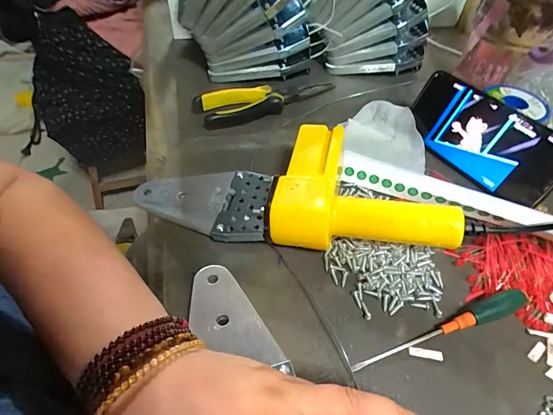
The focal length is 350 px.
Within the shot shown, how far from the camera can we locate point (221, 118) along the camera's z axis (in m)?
0.39

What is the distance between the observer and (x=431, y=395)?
239mm

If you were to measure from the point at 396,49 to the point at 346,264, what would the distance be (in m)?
0.34

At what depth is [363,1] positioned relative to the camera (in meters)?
0.45

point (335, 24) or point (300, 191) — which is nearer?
point (300, 191)

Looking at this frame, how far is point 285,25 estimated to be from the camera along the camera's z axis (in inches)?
16.82

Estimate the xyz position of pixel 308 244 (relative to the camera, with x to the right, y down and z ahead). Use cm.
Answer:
(2.6, 3.0, 28.5)

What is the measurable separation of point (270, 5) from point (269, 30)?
0.03 metres

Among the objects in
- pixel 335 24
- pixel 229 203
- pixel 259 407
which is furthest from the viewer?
pixel 335 24

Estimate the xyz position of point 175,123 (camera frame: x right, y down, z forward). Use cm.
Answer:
(-11.5, -9.6, 40.4)

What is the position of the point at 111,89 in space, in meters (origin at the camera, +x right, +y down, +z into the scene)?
(-0.413, -0.297, 0.886)

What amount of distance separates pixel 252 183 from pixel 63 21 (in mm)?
745

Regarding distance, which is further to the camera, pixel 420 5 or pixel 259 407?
pixel 420 5

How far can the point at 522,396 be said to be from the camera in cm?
24.1

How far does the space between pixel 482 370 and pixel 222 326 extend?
7.39 inches

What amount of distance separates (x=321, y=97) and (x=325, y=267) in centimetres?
25.9

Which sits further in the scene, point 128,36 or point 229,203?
point 128,36

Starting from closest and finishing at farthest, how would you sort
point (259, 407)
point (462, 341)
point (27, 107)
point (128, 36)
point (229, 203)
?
1. point (259, 407)
2. point (462, 341)
3. point (229, 203)
4. point (128, 36)
5. point (27, 107)

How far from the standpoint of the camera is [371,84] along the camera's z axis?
0.49 metres

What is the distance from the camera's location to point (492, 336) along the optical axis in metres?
0.27

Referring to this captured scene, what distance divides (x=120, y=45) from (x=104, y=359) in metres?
0.87

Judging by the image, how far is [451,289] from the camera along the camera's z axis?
0.29 meters

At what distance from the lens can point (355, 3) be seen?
0.45 metres
